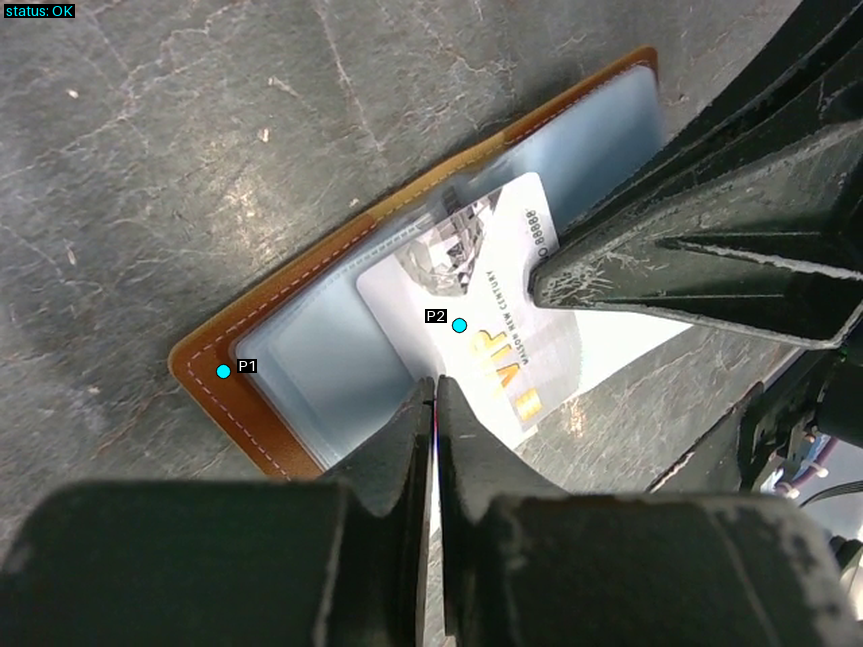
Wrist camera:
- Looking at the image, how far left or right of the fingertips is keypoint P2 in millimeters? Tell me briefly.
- 7mm right or so.
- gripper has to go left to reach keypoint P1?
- yes
